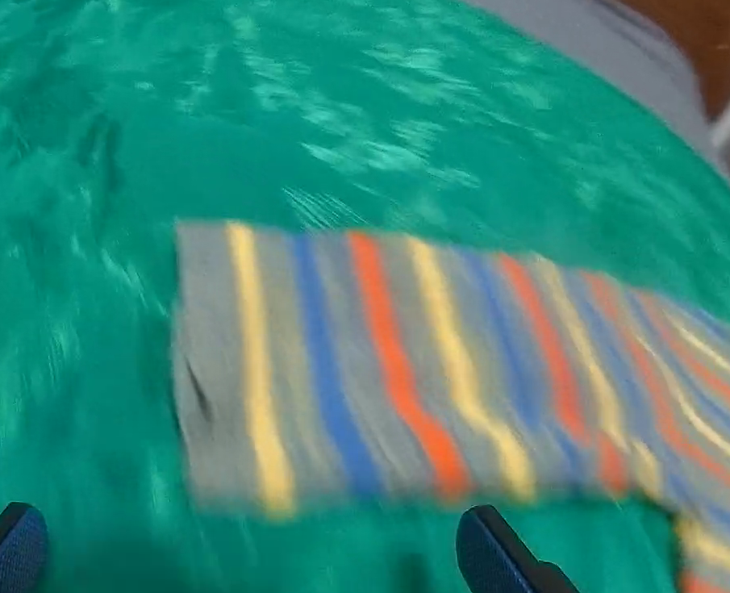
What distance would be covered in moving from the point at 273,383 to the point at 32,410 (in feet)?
0.24

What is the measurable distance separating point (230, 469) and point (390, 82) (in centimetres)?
29.6

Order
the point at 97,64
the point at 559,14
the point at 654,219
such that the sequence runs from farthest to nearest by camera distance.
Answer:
the point at 559,14 > the point at 654,219 > the point at 97,64

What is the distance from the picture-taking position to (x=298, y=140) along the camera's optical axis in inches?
9.39

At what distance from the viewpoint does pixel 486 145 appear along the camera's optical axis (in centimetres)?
32.5

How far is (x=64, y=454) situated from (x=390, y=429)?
0.10 meters

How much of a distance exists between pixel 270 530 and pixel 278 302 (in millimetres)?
77

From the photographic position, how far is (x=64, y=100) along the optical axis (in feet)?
0.65

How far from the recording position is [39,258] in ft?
0.47

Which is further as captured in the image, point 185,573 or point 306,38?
point 306,38

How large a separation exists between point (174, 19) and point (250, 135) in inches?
6.29

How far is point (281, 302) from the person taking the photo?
169mm

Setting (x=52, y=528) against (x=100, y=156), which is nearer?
(x=52, y=528)

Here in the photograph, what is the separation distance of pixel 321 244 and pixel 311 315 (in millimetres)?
36

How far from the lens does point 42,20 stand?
0.25m

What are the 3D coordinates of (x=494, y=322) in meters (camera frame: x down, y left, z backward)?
(0.009, -0.054, -0.200)

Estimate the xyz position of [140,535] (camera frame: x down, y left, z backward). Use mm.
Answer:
(60, 55, -105)

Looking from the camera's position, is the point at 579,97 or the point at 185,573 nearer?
the point at 185,573

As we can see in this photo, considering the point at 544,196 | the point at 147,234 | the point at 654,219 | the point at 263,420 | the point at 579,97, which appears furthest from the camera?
the point at 579,97

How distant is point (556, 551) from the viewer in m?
0.15

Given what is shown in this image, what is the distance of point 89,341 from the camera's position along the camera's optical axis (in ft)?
0.43

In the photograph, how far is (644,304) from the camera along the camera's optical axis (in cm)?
28.2

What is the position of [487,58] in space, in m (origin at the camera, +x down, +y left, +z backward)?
(-0.270, -0.151, -0.514)
